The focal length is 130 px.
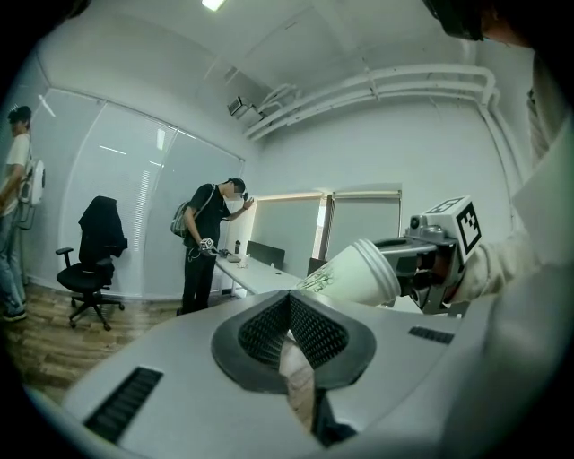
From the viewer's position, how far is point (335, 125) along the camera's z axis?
1489mm

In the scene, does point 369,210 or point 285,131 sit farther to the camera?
point 285,131

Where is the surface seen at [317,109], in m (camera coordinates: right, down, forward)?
(0.355, -1.497, 1.371)

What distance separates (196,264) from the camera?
1150 millimetres

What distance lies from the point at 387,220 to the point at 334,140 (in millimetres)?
1148

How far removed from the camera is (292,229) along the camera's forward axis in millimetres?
1810

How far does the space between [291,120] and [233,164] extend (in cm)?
119.4

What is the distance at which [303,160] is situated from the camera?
174.1cm

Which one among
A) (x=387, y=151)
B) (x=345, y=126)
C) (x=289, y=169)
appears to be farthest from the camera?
(x=289, y=169)

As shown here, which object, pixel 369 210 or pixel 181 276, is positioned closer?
pixel 369 210

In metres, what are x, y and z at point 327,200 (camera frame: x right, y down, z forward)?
(0.456, -0.331, 1.574)

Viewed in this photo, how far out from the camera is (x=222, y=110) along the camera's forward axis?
1.767 meters

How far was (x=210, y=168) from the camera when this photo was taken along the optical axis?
183.2 cm

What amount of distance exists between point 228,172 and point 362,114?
7.055 ft

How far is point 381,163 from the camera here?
108.6 centimetres

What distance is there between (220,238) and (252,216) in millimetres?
707

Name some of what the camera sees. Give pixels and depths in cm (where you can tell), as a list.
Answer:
- black office chair [91,261]
- white paper cup [354,273]
- long desk [261,273]: 135.5 cm

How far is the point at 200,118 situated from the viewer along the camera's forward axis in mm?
1538
